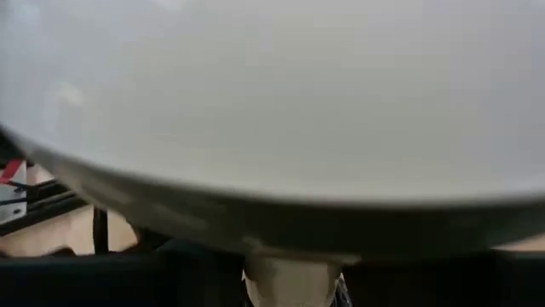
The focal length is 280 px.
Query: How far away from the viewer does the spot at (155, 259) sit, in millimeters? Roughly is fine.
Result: 35 mm
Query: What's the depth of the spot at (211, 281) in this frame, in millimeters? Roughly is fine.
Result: 54 mm
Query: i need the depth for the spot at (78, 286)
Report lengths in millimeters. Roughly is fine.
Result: 36 mm
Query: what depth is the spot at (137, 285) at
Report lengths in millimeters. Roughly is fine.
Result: 36 mm
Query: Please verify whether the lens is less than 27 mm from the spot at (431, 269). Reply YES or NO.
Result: NO
